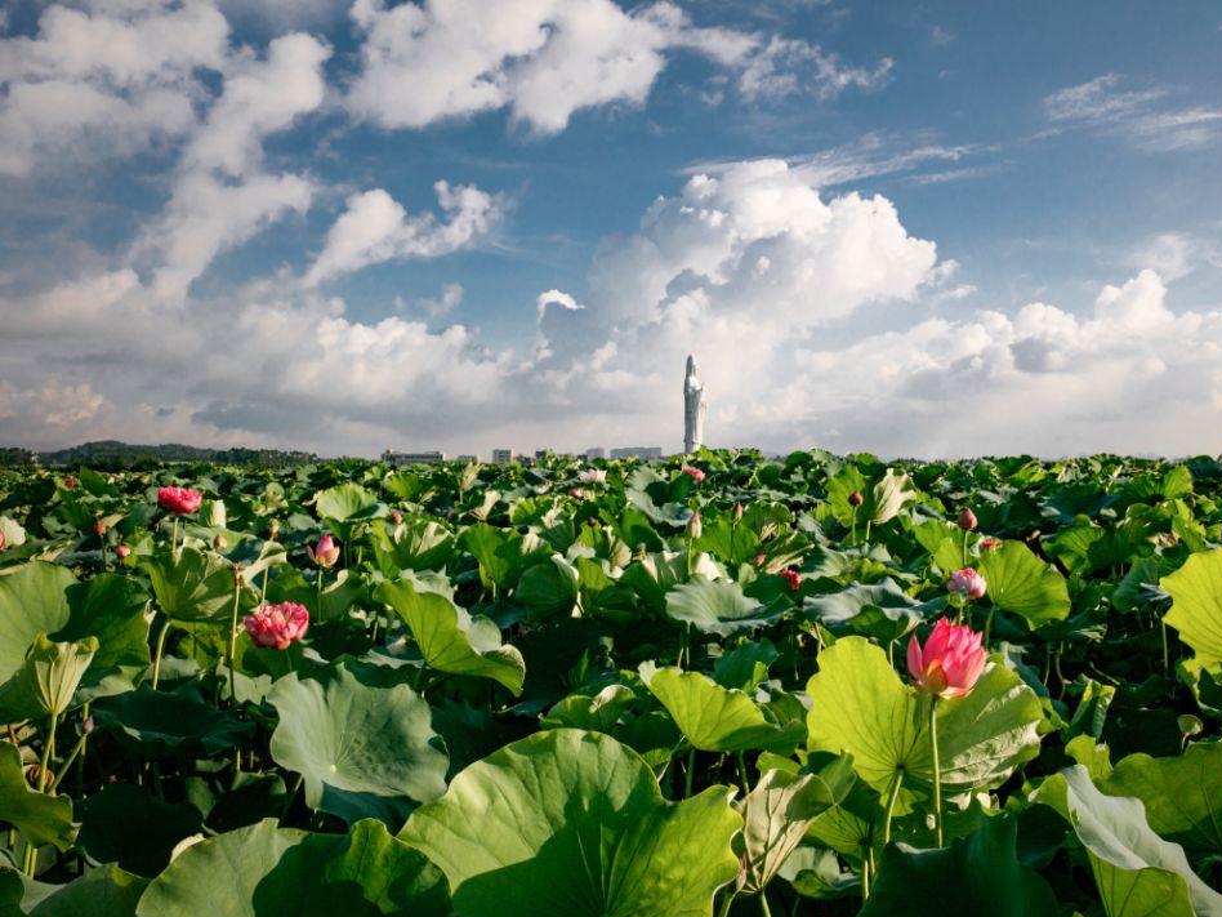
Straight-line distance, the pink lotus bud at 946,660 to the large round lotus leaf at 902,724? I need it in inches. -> The pink lotus bud at 946,660 and the large round lotus leaf at 902,724 sit about 11.3 inches from each other.
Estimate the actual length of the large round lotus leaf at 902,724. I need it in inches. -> The physical length of the large round lotus leaf at 902,724 comes to roughly 19.0 inches.
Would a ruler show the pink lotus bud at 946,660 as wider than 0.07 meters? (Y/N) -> Y.
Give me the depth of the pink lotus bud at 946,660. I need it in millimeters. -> Along the camera's viewing axis, the pink lotus bud at 946,660 is 1788 millimeters out.
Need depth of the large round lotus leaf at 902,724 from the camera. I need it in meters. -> From the viewpoint of this photo, the large round lotus leaf at 902,724 is 2.010 meters away.
